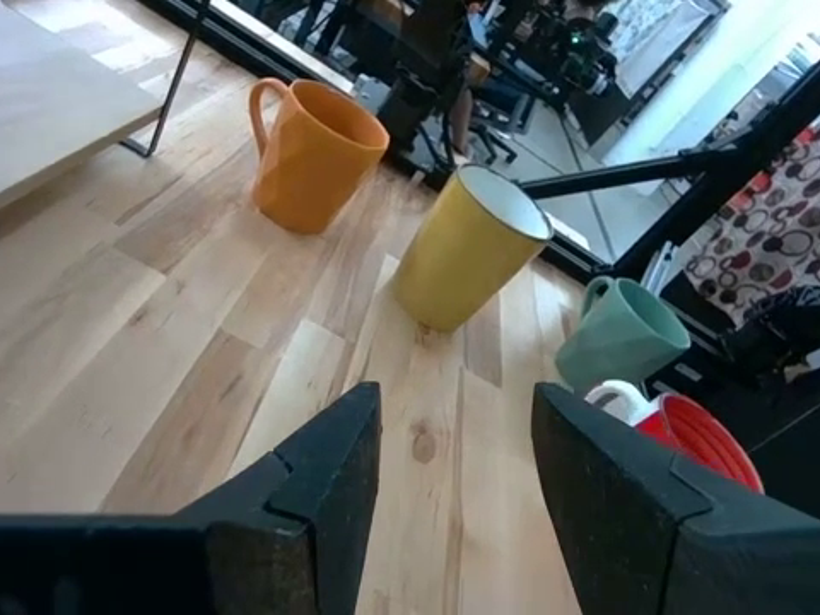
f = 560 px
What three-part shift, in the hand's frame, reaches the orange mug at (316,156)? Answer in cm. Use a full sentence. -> In the tool frame, the orange mug at (316,156) is offset from the fingertips by 8.4 cm to the left, 2.4 cm up and 33.6 cm forward.
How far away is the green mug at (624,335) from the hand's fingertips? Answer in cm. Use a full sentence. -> The gap from the gripper tips to the green mug at (624,335) is around 42.4 cm.
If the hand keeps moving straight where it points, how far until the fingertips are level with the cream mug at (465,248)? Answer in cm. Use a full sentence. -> The axial distance from the jaws to the cream mug at (465,248) is 32.0 cm.
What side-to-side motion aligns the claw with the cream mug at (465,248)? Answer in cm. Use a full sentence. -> The lateral move that lines the hand up with the cream mug at (465,248) is 2.8 cm to the right.
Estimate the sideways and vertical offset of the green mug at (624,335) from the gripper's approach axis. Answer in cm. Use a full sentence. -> The gripper should go 17.7 cm to the right and 13.2 cm down.
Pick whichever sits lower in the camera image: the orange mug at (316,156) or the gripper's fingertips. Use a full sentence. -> The gripper's fingertips are lower in the camera image.
